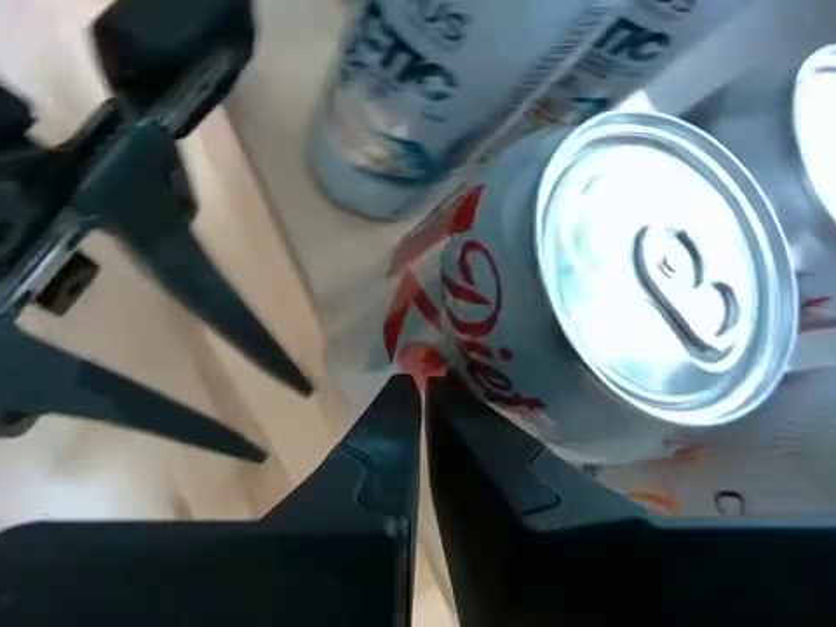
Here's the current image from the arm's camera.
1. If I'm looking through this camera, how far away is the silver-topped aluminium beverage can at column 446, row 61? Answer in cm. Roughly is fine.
Approx. 13 centimetres.
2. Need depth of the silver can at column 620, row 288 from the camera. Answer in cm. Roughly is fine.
Approx. 9 centimetres.
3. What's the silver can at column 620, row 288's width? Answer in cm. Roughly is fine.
Approx. 7 centimetres.
